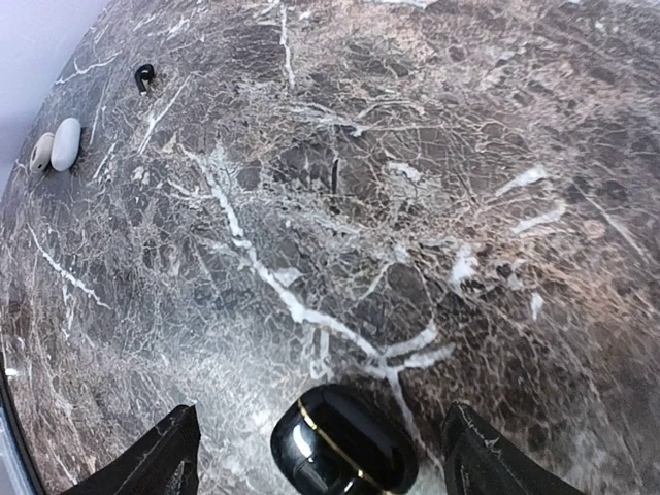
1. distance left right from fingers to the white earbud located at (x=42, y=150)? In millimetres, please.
342 millimetres to the left
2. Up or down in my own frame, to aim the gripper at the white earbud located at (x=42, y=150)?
up
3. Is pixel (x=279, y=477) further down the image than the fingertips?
yes
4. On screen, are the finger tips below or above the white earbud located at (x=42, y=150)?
below
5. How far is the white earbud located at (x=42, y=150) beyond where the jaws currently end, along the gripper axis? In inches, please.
11.3 inches
